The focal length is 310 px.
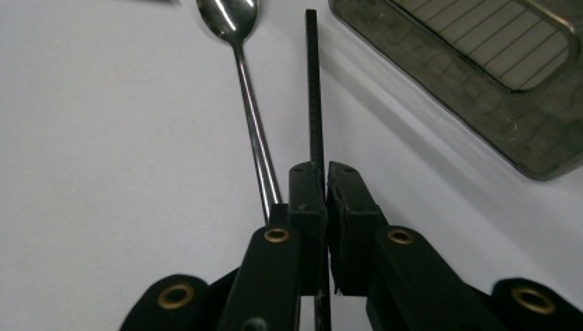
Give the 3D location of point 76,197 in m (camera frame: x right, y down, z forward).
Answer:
(-0.104, 0.015, 0.146)

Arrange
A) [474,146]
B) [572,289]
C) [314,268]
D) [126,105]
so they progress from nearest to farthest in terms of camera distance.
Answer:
[314,268] → [572,289] → [474,146] → [126,105]

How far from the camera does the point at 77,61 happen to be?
0.595ft

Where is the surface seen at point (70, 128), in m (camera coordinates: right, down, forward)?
(-0.119, -0.020, 0.162)

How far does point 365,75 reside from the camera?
166 mm

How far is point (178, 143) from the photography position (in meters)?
0.15

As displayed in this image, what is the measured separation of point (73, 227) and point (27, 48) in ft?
0.42

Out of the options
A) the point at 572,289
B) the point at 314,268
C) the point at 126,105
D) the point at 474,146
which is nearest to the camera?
the point at 314,268

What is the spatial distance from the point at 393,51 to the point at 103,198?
16.2 centimetres

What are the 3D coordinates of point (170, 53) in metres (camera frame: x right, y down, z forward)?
(-0.072, -0.066, 0.179)

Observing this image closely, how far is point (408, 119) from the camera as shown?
154mm

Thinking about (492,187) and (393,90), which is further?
(393,90)

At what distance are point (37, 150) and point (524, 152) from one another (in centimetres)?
23.6

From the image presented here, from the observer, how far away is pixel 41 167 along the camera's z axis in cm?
15.4

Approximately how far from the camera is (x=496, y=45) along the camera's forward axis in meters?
0.17

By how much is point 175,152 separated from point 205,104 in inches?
1.20

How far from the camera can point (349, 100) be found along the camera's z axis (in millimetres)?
160

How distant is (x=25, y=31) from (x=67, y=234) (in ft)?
0.48

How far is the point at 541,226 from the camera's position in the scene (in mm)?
127

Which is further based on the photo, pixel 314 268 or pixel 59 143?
pixel 59 143

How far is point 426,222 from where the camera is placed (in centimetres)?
13.1

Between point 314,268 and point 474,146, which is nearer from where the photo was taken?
point 314,268

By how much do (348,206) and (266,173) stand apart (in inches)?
3.00
